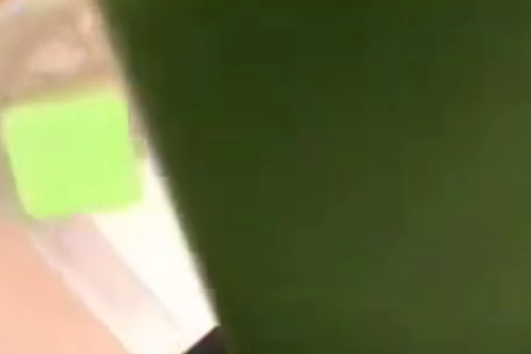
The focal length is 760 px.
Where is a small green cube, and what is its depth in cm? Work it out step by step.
Location: (71, 152)
Opposite edges: (59, 97), (83, 213)
Size in the image = sqrt((83 - 59)**2 + (213 - 97)**2) = 118 px
Physical size ~ 3.0 cm
Depth = focal length * physical size / size in the image = 760 * 3.0 / 118 = 19.3 cm
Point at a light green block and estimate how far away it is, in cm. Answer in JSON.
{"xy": [497, 117], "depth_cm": 4.1}
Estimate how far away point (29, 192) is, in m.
0.187
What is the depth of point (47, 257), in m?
0.253
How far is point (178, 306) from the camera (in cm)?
26.8
